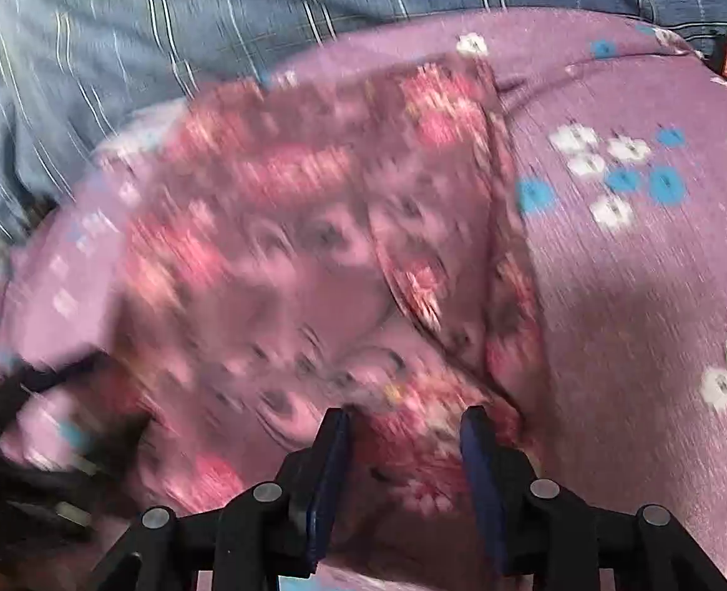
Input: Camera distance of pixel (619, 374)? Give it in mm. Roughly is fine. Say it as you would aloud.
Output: one hundred eighteen millimetres
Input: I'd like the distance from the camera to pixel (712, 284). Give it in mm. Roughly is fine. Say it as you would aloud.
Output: one hundred sixteen millimetres
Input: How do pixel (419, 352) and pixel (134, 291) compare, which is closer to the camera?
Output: pixel (419, 352)
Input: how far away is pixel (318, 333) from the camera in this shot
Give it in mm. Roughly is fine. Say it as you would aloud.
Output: one hundred thirty-one millimetres
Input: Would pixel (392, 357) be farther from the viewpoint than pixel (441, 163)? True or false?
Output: false
